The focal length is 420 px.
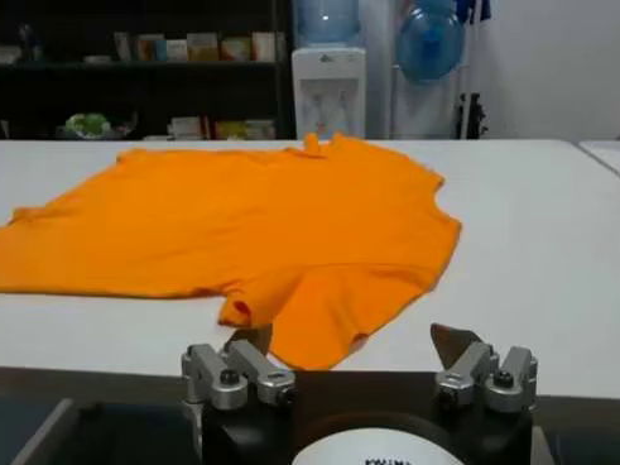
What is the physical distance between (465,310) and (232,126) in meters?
1.927

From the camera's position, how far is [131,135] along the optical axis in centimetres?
222.4

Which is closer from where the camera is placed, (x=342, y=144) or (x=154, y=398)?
(x=154, y=398)

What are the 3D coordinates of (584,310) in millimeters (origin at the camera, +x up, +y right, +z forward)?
(-66, 234, 339)

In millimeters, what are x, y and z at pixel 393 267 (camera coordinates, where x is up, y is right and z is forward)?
(-33, 80, 394)

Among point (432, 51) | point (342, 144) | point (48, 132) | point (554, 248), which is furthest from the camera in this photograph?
point (48, 132)

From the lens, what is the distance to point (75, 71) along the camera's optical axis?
2.193m

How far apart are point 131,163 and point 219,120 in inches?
61.60

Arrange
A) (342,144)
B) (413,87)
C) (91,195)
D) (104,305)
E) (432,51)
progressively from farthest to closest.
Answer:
(413,87) → (432,51) → (342,144) → (91,195) → (104,305)

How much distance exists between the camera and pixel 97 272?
427mm

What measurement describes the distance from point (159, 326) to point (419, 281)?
0.232 meters

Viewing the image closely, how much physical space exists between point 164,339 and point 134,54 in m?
2.119

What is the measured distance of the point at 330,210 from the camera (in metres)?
0.525

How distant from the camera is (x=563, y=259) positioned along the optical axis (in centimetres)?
40.8

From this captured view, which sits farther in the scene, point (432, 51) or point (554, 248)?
point (432, 51)

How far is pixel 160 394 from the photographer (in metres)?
0.308

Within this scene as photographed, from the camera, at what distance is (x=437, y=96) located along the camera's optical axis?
80.13 inches

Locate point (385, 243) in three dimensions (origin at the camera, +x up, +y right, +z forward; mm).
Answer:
(-12, 83, 446)

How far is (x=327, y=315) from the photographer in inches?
13.59

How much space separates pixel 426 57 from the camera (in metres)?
1.557

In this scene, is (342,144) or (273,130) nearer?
(342,144)

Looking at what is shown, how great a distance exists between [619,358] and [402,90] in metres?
1.939

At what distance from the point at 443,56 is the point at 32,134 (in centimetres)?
204.7
